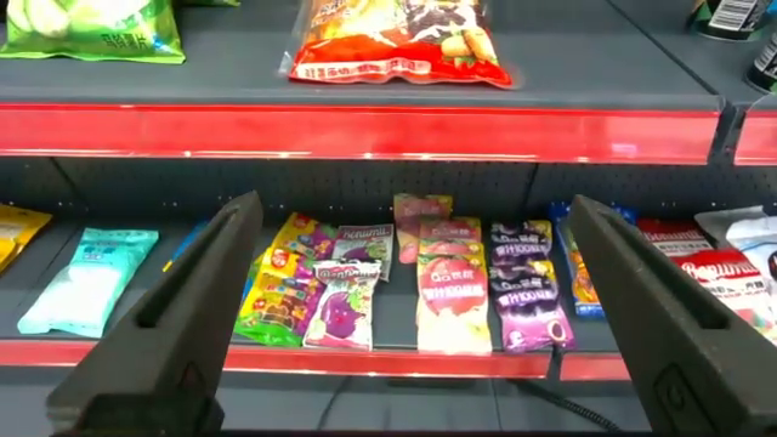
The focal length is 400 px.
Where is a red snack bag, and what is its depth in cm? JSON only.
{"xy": [402, 41], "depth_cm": 30.9}
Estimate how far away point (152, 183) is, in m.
0.759
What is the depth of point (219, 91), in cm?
31.4
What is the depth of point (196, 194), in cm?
77.4
